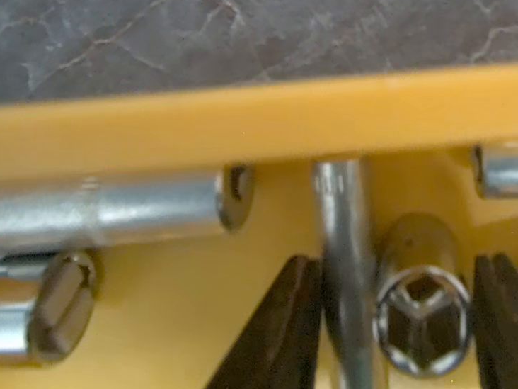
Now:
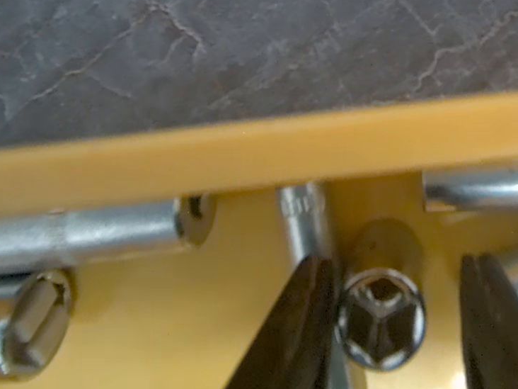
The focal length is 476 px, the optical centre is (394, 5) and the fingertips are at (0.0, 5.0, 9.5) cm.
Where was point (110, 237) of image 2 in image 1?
[145, 216]
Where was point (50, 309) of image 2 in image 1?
[76, 292]
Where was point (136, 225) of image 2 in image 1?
[174, 204]
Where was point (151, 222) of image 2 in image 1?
[189, 201]
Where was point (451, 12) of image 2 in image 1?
out of view
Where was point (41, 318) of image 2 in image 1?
[67, 301]
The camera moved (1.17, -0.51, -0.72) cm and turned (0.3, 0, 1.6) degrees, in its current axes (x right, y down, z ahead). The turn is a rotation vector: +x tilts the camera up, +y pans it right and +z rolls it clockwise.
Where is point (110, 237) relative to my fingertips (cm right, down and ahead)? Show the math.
In image 1: (145, 216)
Lens distortion: small
Corrected for the turn = (145, 216) rotated by (-0.3, 0, -1.6) degrees = (150, 226)
Disparity in x = 150 − 110 = 40 px
Pixels from centre = 150 − 394 = -244 px
Depth = (focal length × move right − pixels from centre × move ahead) / disparity = (476 × 1.17 − (-244) × (-0.72)) / 40 = (556.92 − 175.68) / 40 = 381.24 / 40 = 9.5 cm
Right of the camera ≈ -5.7 cm
Down from the camera ≈ 4.3 cm
Offset = (right, down, depth) − fingertips = (-5.7, 4.3, 9.5) − (0.0, 5.0, 9.5) = (-5.7, -0.7, 0.0) cm
Would the fingertips close on that exact spot? no
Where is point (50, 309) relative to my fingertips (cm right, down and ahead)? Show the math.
In image 1: (76, 292)
Lens distortion: small
Corrected for the turn = (76, 292) rotated by (-0.3, 0, -1.6) degrees = (83, 304)
Disparity in x = 83 − 50 = 33 px
Pixels from centre = 83 − 394 = -311 px
Depth = (focal length × move right − pixels from centre × move ahead) / disparity = (476 × 1.17 − (-311) × (-0.72)) / 33 = (556.92 − 223.92) / 33 = 333 / 33 = 10.1 cm
Right of the camera ≈ -7.3 cm
Down from the camera ≈ 6.1 cm
Offset = (right, down, depth) − fingertips = (-7.3, 6.1, 10.1) − (0.0, 5.0, 9.5) = (-7.3, 1.1, 0.6) cm
Would the fingertips close on that exact spot? no
